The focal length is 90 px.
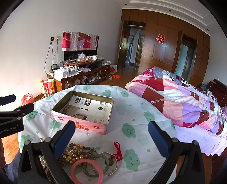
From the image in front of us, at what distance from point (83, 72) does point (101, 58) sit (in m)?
0.59

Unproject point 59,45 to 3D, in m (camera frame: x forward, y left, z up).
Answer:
(1.163, 0.916, 0.916)

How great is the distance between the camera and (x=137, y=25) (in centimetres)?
254.7

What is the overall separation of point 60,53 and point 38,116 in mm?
1478

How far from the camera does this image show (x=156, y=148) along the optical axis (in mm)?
209

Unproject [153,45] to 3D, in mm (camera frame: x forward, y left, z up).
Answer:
(2335, -1471, 1753)

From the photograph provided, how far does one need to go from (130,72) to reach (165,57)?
5.198 ft

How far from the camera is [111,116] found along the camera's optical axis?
0.33 m

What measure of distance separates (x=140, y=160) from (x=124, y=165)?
0.05m

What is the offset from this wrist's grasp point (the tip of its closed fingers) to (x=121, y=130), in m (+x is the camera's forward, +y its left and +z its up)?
(0.145, -0.034, -0.077)

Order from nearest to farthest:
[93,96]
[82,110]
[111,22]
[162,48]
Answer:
[82,110] → [93,96] → [111,22] → [162,48]

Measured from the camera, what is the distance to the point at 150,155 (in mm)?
192

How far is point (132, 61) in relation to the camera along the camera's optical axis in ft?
14.80

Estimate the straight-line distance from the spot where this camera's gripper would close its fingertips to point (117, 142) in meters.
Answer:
0.13

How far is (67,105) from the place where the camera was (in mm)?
338

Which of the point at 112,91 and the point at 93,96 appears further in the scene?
the point at 112,91

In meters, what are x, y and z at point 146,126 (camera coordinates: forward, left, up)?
(0.289, -0.130, -0.113)

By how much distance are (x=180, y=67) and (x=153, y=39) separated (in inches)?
65.49

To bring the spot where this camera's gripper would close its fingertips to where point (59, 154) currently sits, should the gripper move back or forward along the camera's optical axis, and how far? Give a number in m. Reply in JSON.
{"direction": "back", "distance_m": 0.072}

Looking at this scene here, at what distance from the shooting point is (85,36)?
4.599 ft

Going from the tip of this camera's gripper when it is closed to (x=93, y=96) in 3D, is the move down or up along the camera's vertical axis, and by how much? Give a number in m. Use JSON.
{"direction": "up", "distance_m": 0.036}

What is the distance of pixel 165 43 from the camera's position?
2.08 m

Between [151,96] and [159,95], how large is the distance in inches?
3.12

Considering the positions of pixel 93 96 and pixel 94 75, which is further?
pixel 94 75

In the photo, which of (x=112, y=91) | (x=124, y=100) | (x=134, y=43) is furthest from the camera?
(x=134, y=43)

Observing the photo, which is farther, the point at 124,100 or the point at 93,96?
the point at 124,100

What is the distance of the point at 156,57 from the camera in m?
2.47
